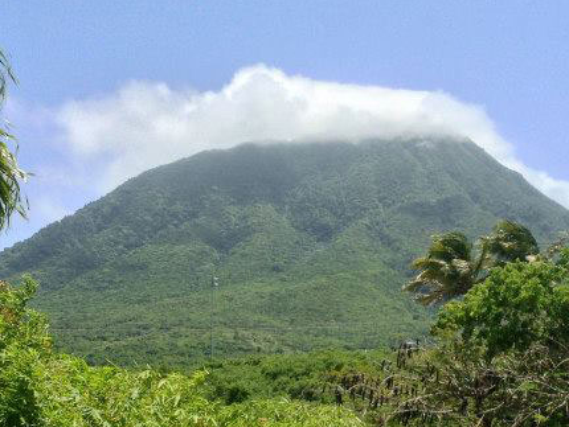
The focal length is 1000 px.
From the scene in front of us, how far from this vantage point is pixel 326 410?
15.7 metres

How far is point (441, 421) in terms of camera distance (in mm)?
15316

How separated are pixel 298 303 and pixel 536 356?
155 feet

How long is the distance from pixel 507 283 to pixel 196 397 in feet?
33.4

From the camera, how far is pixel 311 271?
73747 millimetres

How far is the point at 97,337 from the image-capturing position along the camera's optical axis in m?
53.5

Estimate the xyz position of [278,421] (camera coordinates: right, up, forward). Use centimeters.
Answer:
(-9, -309, 1469)

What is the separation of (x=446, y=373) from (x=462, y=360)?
682mm

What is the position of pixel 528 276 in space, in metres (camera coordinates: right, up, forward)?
(5.60, -1.46, 22.55)

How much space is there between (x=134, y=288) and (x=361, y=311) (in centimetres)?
1799

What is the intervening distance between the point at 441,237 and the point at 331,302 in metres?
31.5

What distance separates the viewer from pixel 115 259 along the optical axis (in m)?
78.4

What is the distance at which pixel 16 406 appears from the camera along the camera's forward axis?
10.5 m

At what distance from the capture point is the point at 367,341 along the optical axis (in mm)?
53521

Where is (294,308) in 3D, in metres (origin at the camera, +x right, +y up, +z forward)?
(0.64, -5.97, 62.04)

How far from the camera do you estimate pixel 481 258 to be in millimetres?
29981

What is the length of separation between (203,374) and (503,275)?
10843 mm

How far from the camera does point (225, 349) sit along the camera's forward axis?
49.8 meters
